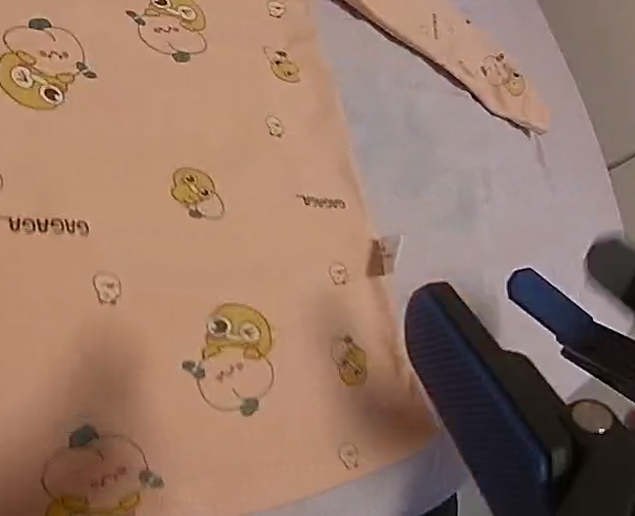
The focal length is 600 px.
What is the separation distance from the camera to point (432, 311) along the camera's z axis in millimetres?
119

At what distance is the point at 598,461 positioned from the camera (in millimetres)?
76

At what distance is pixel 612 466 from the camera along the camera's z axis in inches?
2.93

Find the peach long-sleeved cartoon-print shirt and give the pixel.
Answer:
[3,86]

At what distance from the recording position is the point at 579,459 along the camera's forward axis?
7.8cm

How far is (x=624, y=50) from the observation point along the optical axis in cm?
124.8

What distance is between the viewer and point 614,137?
1279 millimetres

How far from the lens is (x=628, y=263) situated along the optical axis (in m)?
0.243
